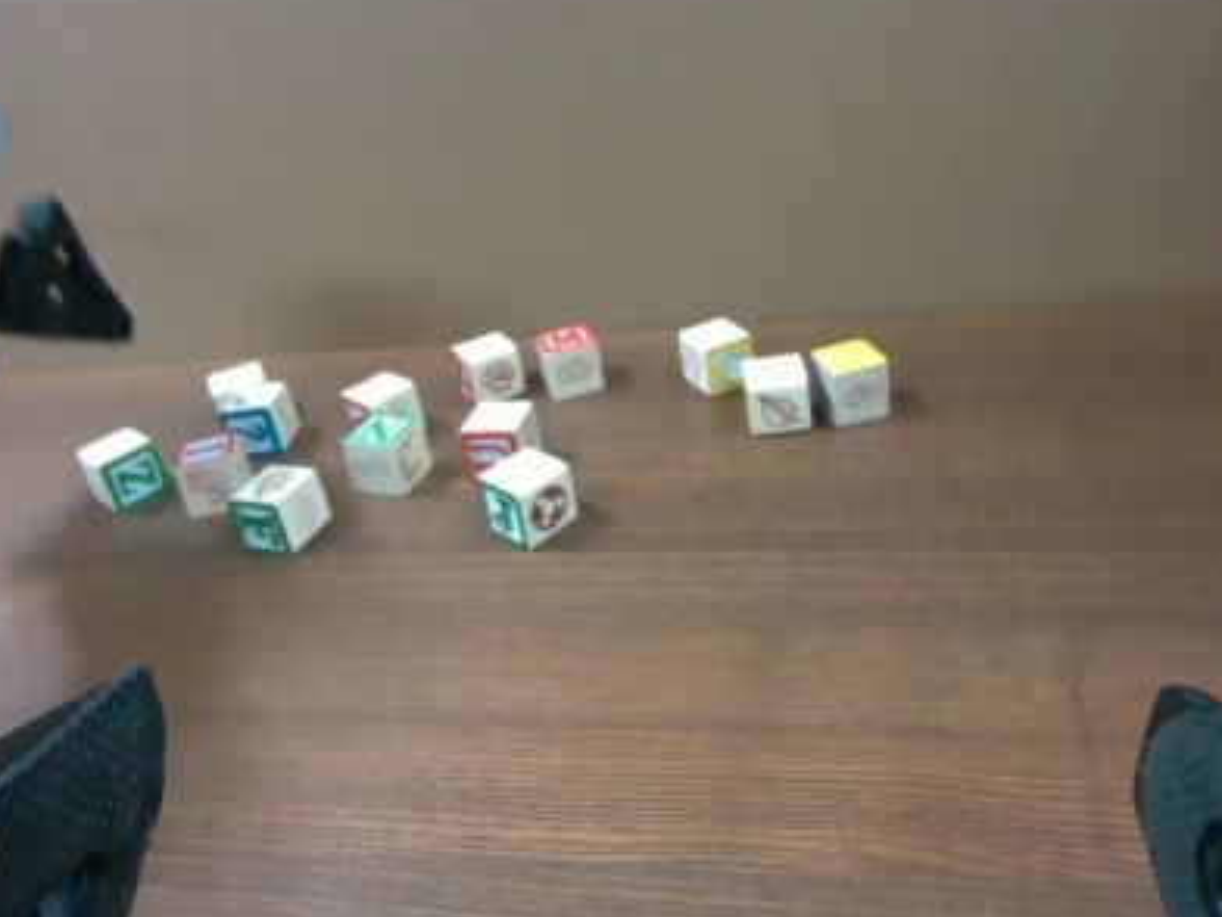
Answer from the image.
Input: Measure the width of the pale wooden cube seen at column 525, row 485 from the image. Answer in a sentence.
Output: The pale wooden cube seen at column 525, row 485 measures 4.1 cm across.
Input: I'd like to know the width of the green-lettered cube seen at column 282, row 500. Answer in a sentence.
Output: The real width of the green-lettered cube seen at column 282, row 500 is roughly 4.3 cm.
Input: From the camera, how far is the pale wooden cube seen at column 525, row 485? Answer in a sentence.
Output: The pale wooden cube seen at column 525, row 485 has a depth from the camera of 44.2 cm.
